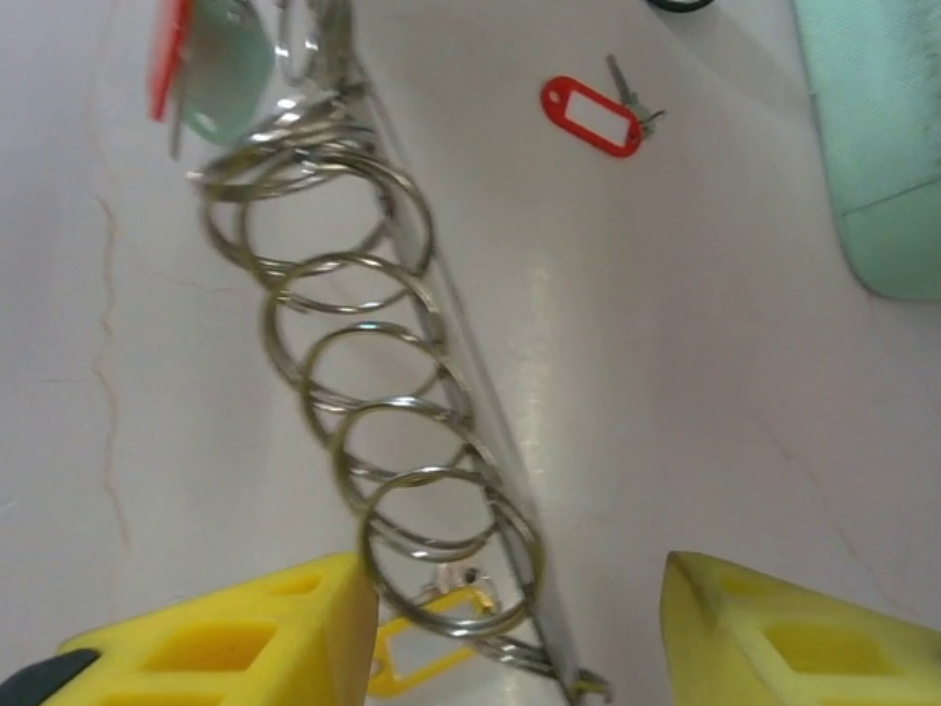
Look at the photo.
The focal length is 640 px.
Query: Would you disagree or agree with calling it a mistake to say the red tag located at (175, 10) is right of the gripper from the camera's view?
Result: agree
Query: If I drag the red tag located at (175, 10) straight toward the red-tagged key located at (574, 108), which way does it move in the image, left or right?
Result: right
